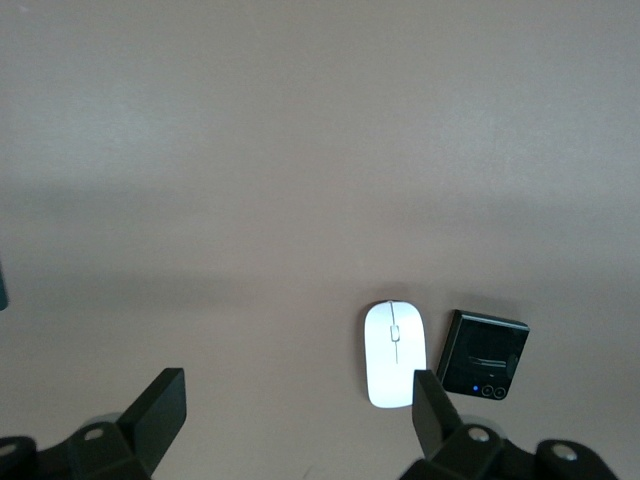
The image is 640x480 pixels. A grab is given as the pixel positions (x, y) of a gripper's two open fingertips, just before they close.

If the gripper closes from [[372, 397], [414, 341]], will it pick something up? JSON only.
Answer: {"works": false, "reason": "too_narrow"}

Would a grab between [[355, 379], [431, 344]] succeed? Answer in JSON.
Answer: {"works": true}

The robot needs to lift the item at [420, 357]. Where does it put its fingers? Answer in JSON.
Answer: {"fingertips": [[353, 357], [431, 349]]}

